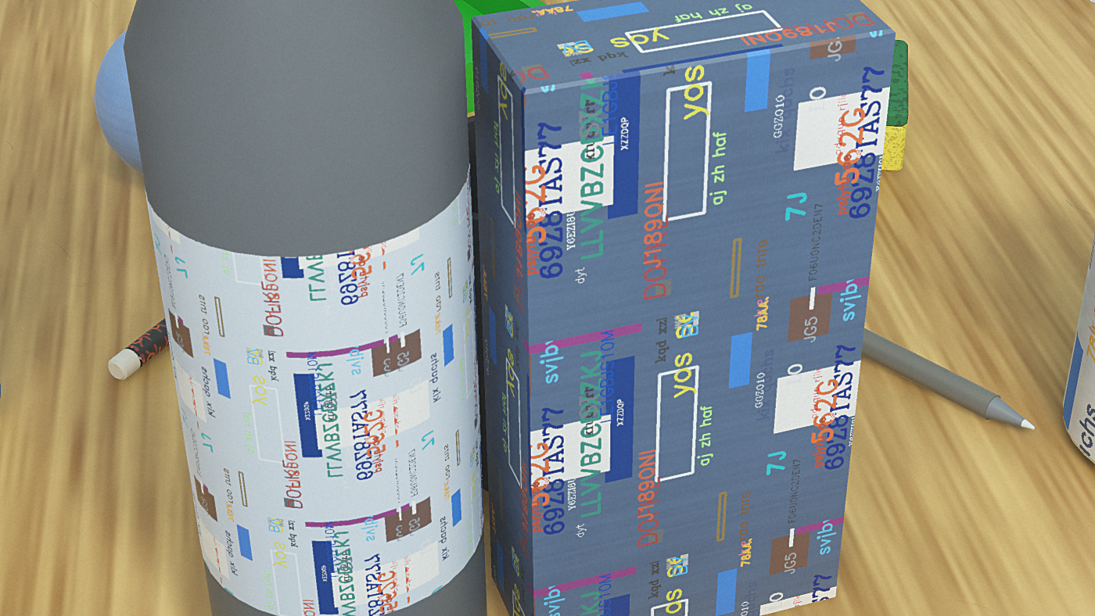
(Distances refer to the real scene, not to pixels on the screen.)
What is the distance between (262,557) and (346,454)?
1.66 inches

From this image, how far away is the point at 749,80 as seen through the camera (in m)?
0.421

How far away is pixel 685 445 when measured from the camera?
47.7 cm

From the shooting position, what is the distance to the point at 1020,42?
81.8 centimetres

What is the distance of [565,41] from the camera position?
0.423 m

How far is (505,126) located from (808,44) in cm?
7.2

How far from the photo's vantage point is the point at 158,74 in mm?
392

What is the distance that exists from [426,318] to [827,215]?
0.334 feet

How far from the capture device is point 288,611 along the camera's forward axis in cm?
46.6

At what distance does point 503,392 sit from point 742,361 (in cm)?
6.2

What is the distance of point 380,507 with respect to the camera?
1.473 ft

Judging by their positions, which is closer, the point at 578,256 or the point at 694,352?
the point at 578,256

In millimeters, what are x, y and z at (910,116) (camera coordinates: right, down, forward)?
(150, -79, 763)

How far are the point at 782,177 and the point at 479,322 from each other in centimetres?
11.8

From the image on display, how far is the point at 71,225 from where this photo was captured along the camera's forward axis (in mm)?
700

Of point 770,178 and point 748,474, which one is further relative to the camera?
point 748,474

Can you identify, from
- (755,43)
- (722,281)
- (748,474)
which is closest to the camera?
(755,43)

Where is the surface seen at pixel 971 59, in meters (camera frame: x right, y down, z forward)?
(0.185, -0.108, 0.805)

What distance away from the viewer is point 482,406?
0.546 meters

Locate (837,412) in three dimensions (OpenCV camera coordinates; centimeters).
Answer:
(7.7, 2.8, 48.8)

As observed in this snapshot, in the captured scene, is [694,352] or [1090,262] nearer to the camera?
[694,352]

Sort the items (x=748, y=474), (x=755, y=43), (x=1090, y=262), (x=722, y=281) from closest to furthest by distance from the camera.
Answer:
(x=755, y=43), (x=722, y=281), (x=748, y=474), (x=1090, y=262)

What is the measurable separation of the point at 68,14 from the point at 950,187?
1.348 ft
